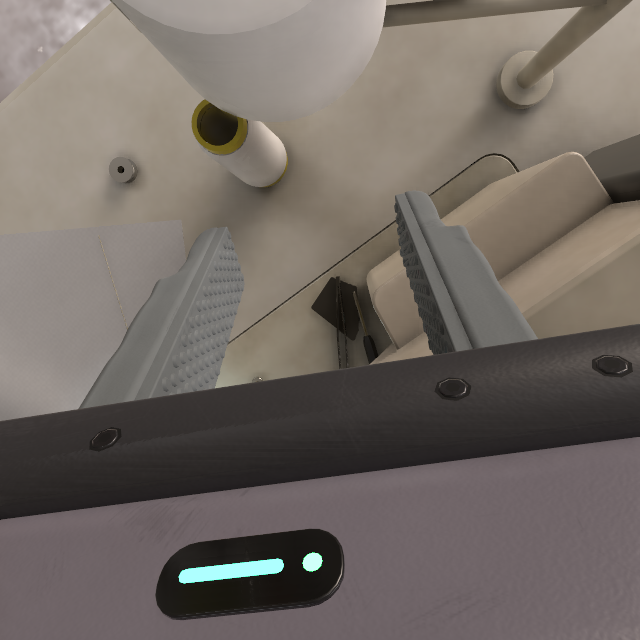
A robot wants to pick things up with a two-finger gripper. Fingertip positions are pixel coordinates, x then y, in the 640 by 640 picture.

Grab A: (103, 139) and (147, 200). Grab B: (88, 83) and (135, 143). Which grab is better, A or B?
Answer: A

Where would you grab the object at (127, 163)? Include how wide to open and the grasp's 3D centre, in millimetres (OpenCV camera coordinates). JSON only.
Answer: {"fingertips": [[119, 195], [130, 146]], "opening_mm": 43, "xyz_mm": [-167, -127, 433]}

